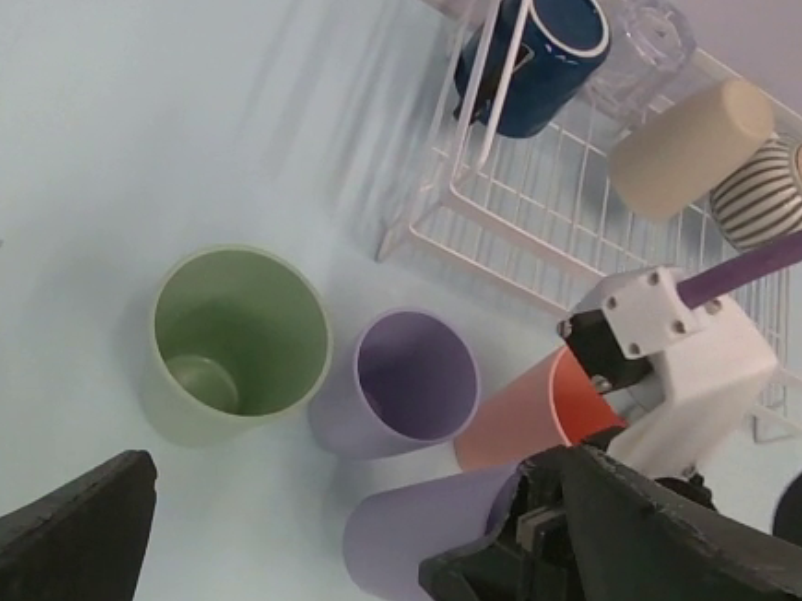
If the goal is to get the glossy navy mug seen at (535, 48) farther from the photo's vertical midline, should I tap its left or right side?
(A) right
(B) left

B

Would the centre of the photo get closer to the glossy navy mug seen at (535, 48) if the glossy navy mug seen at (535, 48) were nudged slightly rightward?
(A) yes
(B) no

B

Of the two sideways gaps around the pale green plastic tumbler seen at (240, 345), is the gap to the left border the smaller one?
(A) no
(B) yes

B

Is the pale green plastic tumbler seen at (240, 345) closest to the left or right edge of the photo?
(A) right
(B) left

B

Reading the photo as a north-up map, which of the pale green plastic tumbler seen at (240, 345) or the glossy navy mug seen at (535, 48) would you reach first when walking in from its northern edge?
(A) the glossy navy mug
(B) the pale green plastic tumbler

A

